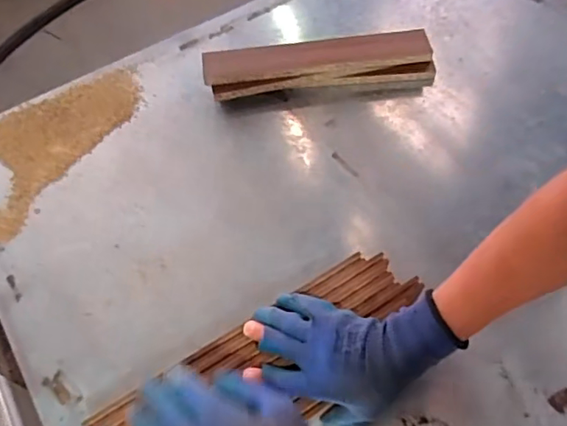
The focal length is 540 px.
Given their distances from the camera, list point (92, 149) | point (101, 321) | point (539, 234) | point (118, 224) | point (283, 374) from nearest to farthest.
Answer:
point (539, 234), point (283, 374), point (101, 321), point (118, 224), point (92, 149)

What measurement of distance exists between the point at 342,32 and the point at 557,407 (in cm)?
65.8

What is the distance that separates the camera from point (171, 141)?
790 mm

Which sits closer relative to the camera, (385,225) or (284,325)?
(284,325)

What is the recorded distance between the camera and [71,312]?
0.653m

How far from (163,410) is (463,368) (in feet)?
1.126

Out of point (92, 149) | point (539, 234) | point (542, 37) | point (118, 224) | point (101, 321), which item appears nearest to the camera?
point (539, 234)

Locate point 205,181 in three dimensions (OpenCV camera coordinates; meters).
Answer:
(-0.110, -0.044, 0.755)

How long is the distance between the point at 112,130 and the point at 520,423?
2.176 ft

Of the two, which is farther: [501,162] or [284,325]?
[501,162]

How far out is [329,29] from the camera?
926 mm

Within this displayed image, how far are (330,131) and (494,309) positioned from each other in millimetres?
398

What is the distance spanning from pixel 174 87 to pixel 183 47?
0.097 m

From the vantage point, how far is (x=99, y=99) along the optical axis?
32.96 inches

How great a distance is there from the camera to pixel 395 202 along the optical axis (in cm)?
72.5

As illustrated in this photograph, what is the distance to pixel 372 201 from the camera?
728 millimetres

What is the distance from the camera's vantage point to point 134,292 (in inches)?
26.17

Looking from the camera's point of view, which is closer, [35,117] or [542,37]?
[35,117]

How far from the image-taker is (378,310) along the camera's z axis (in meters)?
0.582

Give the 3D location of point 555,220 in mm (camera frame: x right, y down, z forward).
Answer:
(221, 6, 436)

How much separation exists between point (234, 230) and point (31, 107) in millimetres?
390

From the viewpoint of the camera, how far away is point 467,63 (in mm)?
865

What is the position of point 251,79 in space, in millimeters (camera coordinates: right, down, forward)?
(-48, -200, 806)
